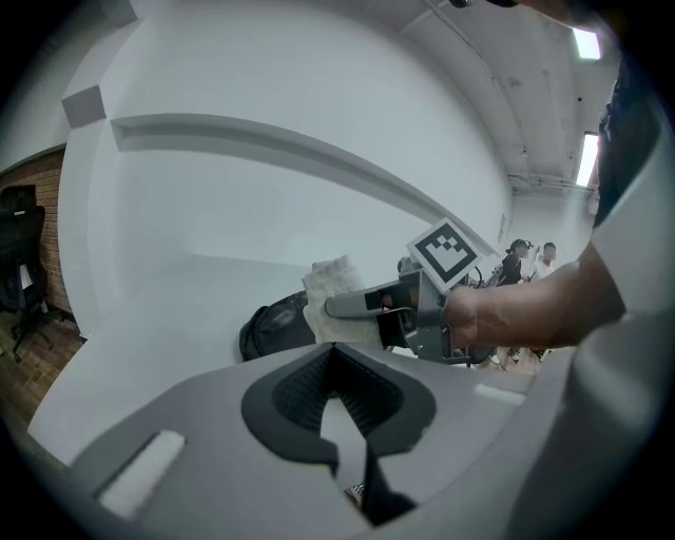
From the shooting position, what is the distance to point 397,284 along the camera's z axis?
172 millimetres

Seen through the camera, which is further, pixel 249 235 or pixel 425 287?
pixel 249 235

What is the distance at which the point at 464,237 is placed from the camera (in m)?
0.148

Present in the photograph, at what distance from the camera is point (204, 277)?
54.0 centimetres

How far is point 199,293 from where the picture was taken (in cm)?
43.4

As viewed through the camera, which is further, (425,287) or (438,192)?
(438,192)

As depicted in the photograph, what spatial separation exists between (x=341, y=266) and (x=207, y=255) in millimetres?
949

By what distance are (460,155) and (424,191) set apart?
31.43 inches

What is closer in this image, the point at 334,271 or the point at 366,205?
the point at 334,271

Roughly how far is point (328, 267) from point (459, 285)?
17.0cm

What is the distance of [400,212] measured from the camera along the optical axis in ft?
4.093

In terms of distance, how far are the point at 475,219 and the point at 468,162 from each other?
0.715m

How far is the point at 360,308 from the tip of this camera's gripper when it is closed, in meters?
0.078

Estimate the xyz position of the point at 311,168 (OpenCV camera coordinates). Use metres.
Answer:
(-0.146, -0.606, 0.872)

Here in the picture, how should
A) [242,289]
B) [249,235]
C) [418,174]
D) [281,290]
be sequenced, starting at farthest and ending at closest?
[418,174] → [249,235] → [281,290] → [242,289]

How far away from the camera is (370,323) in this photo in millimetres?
202

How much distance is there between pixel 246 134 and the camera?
2.156ft

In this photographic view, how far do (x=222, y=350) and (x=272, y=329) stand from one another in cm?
12.2

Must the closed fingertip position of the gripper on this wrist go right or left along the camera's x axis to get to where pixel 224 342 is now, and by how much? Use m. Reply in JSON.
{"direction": "left", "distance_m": 0.260}

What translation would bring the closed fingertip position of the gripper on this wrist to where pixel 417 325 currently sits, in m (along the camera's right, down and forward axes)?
(0.078, 0.008, 0.042)

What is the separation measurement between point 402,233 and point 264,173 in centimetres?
115.6

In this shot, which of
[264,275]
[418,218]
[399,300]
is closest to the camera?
[399,300]

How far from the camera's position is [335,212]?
1031 millimetres

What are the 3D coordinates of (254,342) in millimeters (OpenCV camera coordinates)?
(-163, 151, 284)

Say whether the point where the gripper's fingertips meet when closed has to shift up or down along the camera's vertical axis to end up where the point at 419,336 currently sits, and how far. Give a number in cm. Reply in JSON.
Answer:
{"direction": "down", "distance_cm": 2.4}

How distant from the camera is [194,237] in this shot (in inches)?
28.68

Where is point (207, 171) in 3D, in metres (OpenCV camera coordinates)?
(-0.696, -0.523, 0.646)
